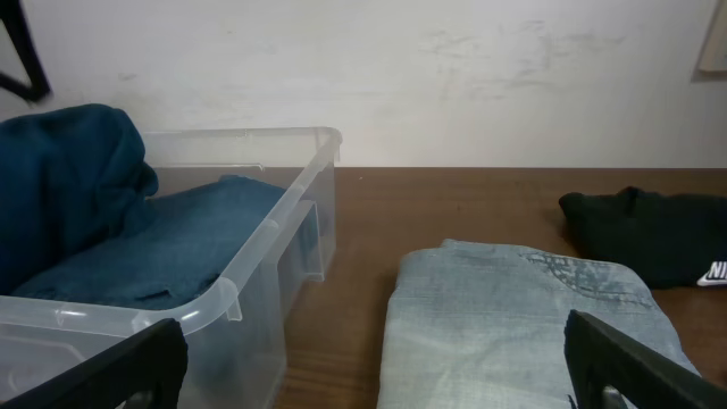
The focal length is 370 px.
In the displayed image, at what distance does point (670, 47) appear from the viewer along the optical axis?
0.49m

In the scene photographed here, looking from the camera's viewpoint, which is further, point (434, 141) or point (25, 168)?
point (434, 141)

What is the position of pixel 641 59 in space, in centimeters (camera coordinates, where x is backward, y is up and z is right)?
(-49.9, 19.6, 38.4)

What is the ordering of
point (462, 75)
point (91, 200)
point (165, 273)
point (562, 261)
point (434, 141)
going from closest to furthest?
point (562, 261) < point (165, 273) < point (91, 200) < point (462, 75) < point (434, 141)

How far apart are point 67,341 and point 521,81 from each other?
580 millimetres

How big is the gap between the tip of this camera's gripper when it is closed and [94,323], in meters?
0.16

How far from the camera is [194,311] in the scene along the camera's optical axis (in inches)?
6.91

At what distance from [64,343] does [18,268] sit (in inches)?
6.87

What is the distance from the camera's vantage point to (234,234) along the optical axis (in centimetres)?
33.5

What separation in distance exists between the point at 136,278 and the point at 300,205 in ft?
0.51

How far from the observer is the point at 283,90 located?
605mm

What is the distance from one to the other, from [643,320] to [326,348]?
0.772 feet

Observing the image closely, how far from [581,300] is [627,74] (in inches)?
16.15

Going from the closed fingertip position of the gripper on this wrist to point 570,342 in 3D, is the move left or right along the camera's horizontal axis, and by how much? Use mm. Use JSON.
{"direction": "right", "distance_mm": 53}

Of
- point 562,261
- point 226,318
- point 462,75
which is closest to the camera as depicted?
point 226,318

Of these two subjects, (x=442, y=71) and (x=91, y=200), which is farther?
(x=442, y=71)

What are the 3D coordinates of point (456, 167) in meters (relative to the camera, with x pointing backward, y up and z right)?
(-0.618, 0.059, 0.161)

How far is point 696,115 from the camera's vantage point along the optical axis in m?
0.52

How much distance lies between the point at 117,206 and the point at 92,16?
1.454 ft

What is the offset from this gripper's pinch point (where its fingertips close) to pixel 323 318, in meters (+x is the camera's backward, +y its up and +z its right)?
(-0.247, -0.072, -0.034)

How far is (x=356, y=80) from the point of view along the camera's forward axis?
577mm

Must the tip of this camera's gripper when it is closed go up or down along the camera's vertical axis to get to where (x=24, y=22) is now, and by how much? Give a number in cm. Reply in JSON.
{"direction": "up", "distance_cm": 15.8}

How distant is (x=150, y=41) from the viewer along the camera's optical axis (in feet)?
1.98

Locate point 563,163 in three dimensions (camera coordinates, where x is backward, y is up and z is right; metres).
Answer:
(-0.584, 0.064, 0.324)

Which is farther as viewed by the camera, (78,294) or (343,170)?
(343,170)

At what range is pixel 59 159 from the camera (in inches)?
12.80

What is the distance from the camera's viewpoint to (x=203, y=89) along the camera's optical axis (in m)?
0.63
